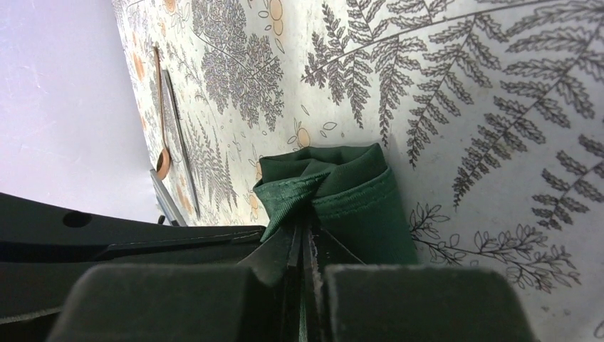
**camera to the spot at (84,37) longer than camera to the spot at (53,258)? Yes or no?**
yes

**Which of the spot at (169,14) and the spot at (366,242) is at the greater distance from the camera?**
spot at (169,14)

**Distance of the spot at (544,142) from the lens? Measure in cm. A rough figure will do.**
7

**Between the spot at (266,48) and the spot at (161,189), what's closest to the camera?**
spot at (266,48)

